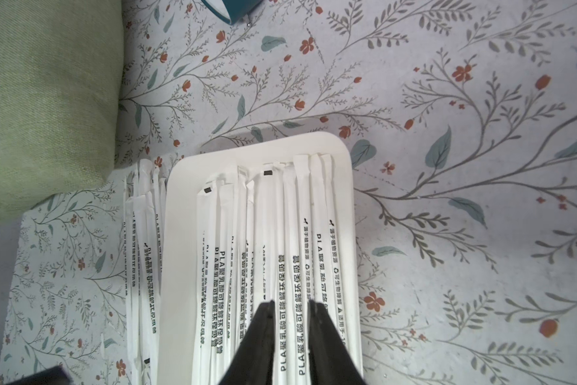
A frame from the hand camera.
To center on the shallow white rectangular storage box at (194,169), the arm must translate left.
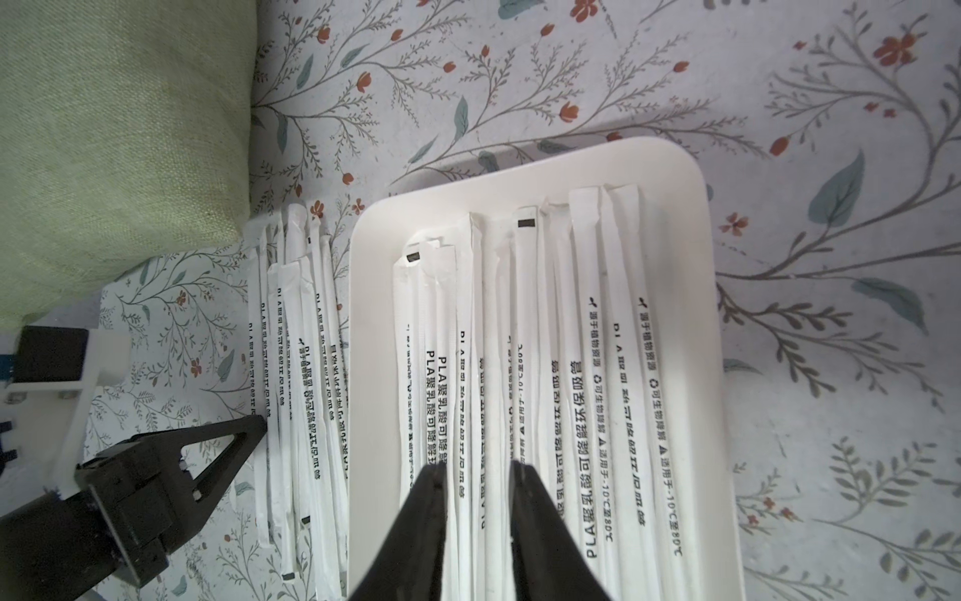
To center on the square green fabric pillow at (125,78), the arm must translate left.
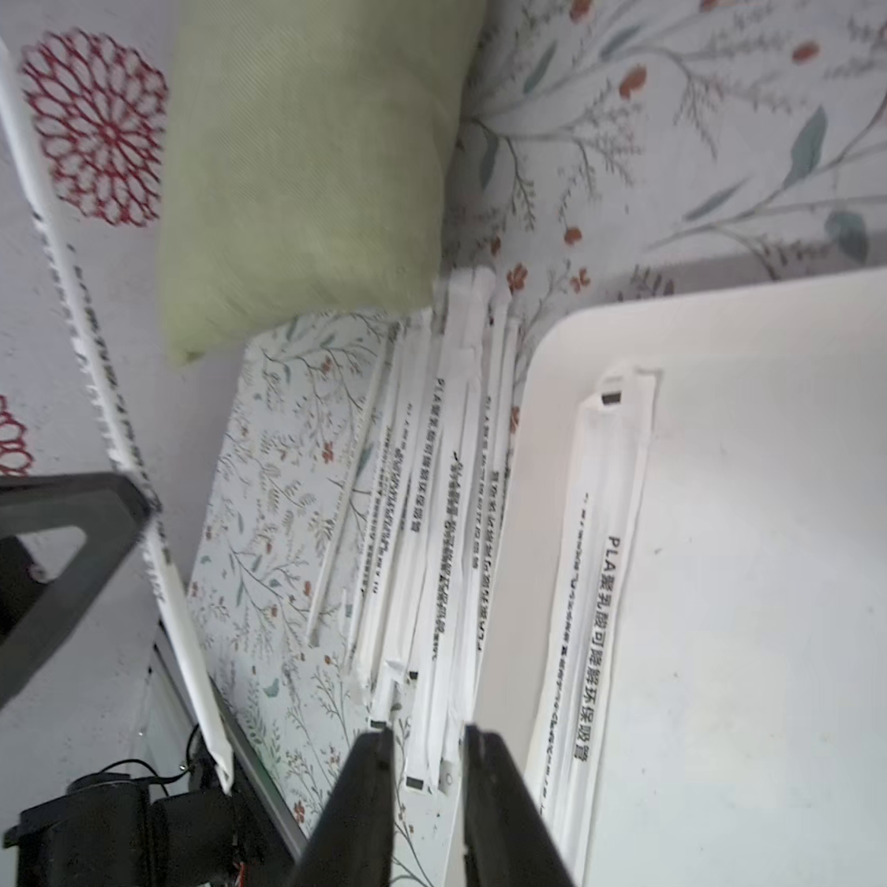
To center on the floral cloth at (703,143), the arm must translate right.
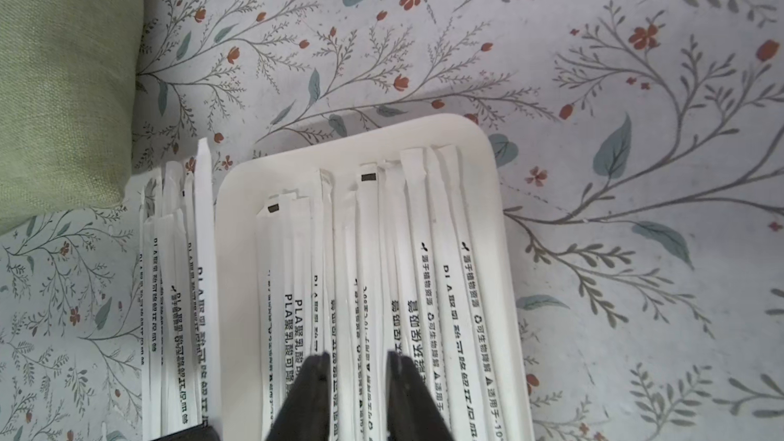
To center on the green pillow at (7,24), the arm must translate left.
